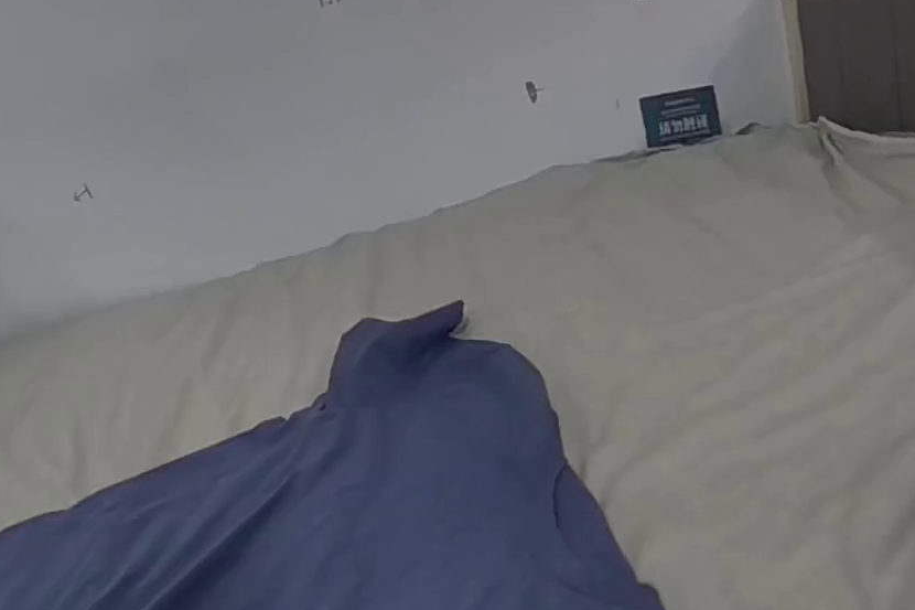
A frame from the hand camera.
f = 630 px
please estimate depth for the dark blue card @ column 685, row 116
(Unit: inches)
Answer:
Depth: 47.2 inches.
